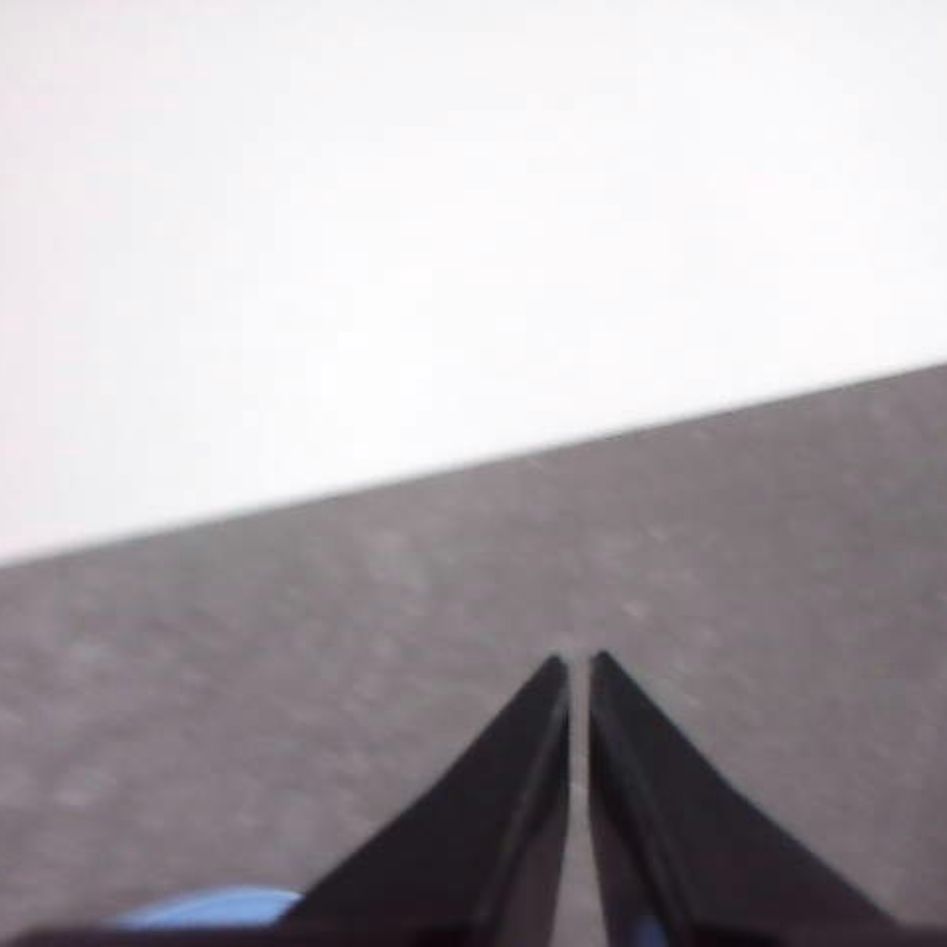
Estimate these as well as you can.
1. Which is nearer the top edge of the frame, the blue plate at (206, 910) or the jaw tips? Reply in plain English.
The jaw tips are closer to the top edge than the blue plate at (206, 910).
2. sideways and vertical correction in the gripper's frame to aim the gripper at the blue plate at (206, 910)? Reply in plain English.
In the end effector's frame, pointing the fingers straight at the blue plate at (206, 910) calls for a shift of 0.144 m to the left and 0.214 m down.
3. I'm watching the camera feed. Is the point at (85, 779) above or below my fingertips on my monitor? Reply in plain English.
The point at (85, 779) appears below the fingertips in the photo.
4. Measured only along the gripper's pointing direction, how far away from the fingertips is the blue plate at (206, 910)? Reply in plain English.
For the fingertips to be even with the blue plate at (206, 910), the arm must advance 0.159 m.
